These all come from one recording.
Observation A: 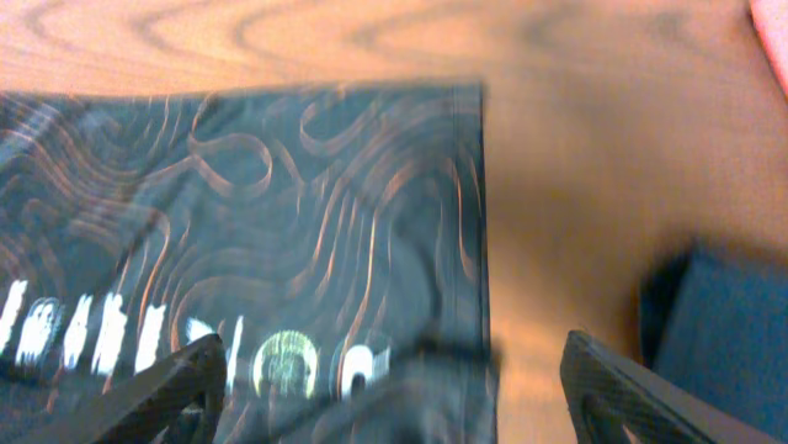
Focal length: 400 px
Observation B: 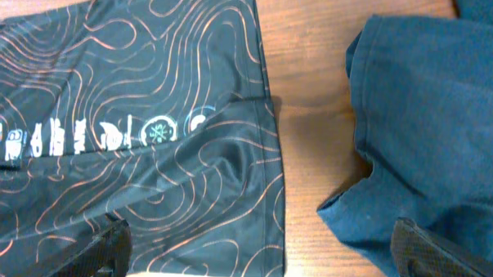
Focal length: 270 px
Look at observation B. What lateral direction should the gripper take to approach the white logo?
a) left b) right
a) left
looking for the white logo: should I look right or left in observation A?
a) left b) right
a) left
